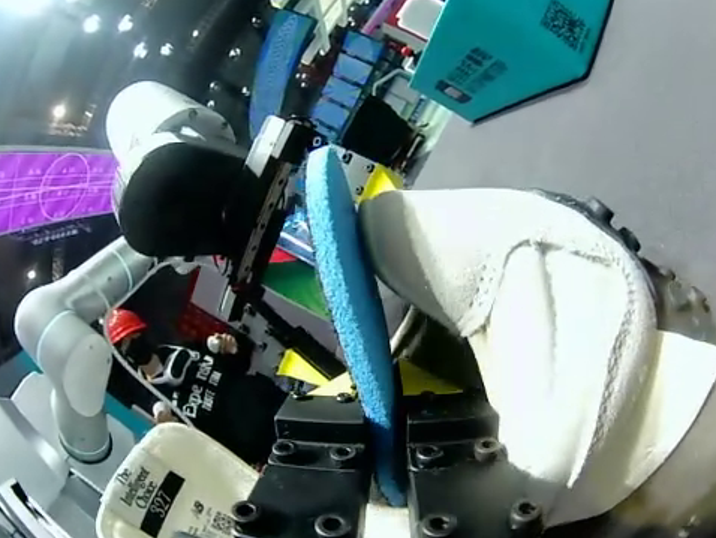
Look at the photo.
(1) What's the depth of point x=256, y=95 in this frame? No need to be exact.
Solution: approximately 6.14 metres
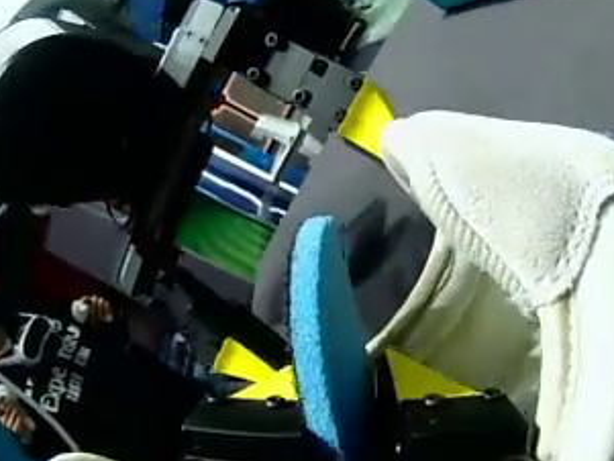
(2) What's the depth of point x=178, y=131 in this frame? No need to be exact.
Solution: approximately 0.17 metres
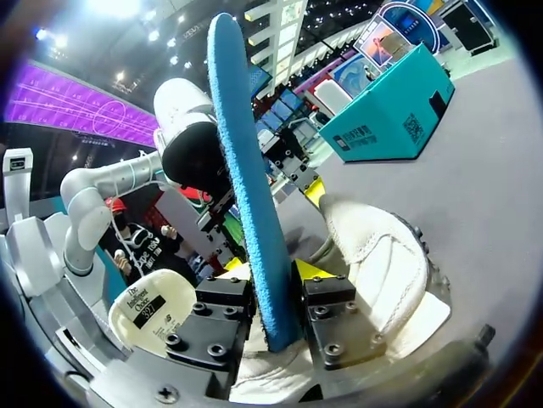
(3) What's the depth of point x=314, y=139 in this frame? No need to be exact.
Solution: approximately 7.45 metres
